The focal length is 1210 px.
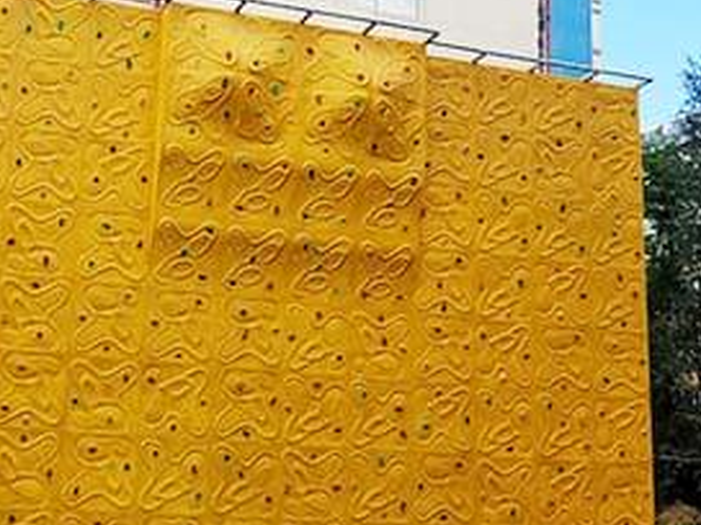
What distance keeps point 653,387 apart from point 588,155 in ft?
35.8

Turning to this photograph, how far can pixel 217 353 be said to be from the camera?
1287cm

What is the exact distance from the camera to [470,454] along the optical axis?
46.1ft

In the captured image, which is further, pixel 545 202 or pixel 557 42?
pixel 557 42

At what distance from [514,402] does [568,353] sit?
3.19ft

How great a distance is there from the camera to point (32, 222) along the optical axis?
12.2 m

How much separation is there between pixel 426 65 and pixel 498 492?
502 centimetres

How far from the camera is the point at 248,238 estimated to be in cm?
1314

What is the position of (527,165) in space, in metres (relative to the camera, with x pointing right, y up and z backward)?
(2.13, 1.19, -15.00)

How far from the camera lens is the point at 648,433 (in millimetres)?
15298

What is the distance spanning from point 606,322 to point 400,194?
10.3 ft

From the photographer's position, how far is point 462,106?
14751 millimetres

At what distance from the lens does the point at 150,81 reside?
1304cm

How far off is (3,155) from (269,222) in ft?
9.77

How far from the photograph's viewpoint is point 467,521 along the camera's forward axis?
45.8ft

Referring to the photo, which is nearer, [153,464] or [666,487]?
[153,464]

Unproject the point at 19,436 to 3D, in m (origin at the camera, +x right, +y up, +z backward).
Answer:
(-3.30, -1.74, -11.89)

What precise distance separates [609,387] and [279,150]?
16.4 ft

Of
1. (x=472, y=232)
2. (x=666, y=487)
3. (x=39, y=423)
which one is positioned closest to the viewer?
(x=39, y=423)

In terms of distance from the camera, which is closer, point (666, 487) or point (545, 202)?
point (545, 202)

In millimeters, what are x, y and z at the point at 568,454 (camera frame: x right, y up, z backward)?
(2500, -2211, -14644)

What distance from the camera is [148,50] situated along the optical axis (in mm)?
13091

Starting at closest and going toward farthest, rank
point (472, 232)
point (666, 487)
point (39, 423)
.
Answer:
point (39, 423), point (472, 232), point (666, 487)
